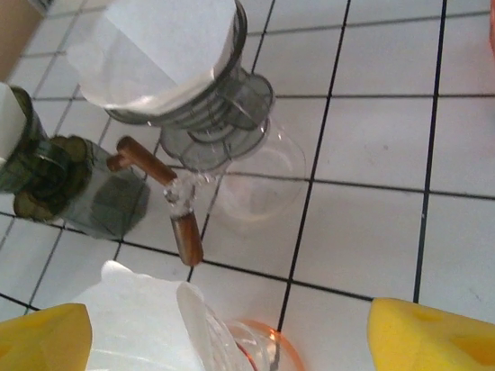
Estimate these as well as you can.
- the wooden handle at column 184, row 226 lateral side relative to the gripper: left
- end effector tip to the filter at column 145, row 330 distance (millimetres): 115
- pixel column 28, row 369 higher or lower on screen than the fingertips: lower
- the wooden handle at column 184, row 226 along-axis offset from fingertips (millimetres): 178
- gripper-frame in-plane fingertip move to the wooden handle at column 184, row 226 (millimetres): left by 31, down by 84
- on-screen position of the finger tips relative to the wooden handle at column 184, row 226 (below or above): below
